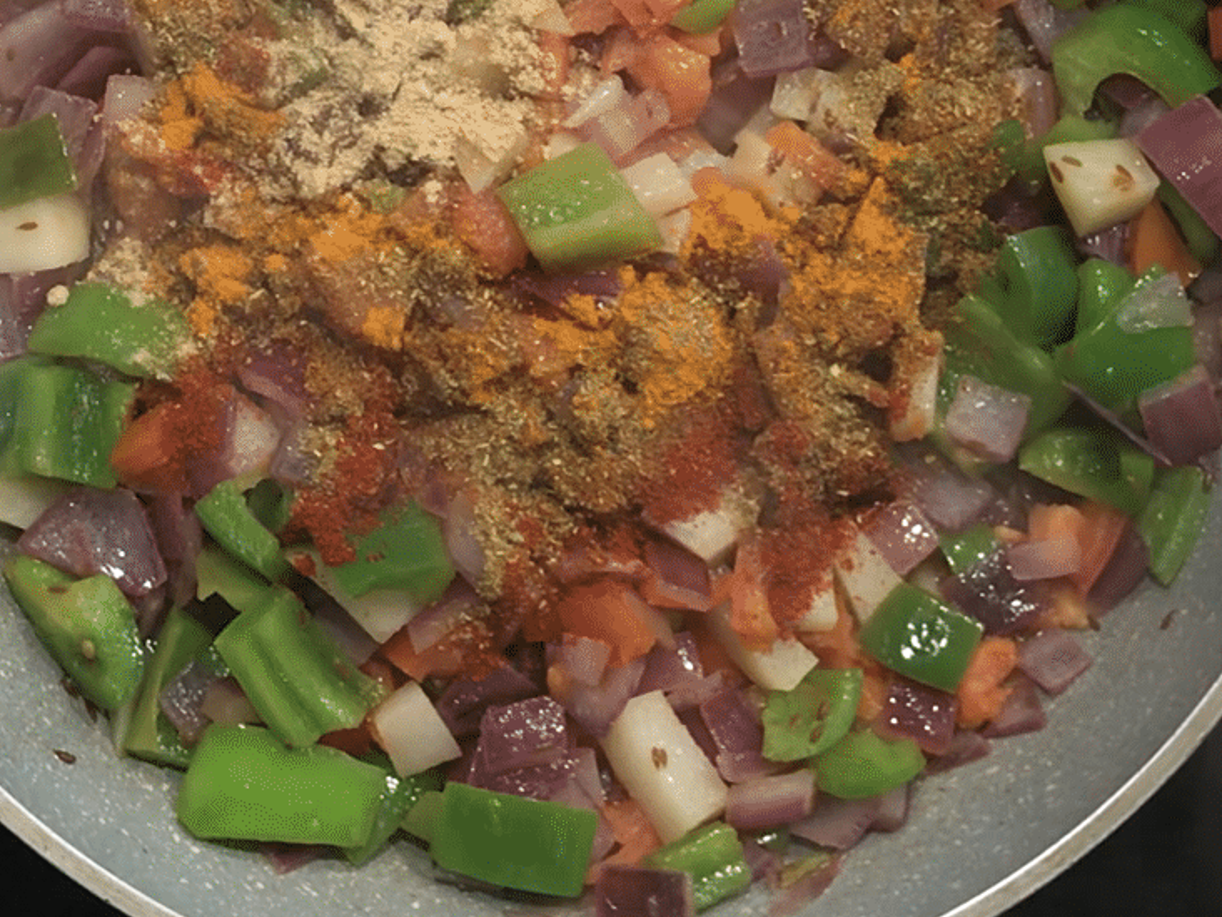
The green bell pepper piece located at (279, 792), length end to end, in cm? Digits only.

3.7

How wide is the green bell pepper piece located at (279, 792), so I know how far to open the claw, in cm? Digits only.

1.8

